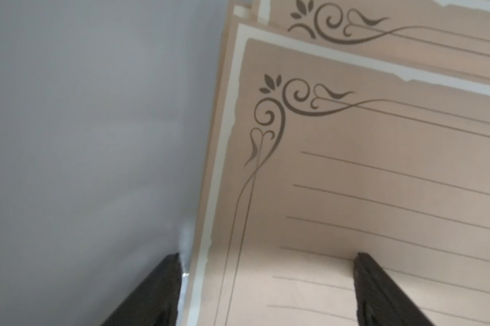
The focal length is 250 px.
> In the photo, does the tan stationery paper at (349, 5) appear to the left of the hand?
No.
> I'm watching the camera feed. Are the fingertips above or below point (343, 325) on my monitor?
Above.
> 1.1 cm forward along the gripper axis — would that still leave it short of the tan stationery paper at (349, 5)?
Yes.
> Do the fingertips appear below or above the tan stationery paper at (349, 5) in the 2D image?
Below.
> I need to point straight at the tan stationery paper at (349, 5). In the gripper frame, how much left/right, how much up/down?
Right by 2.6 cm, up by 8.5 cm.
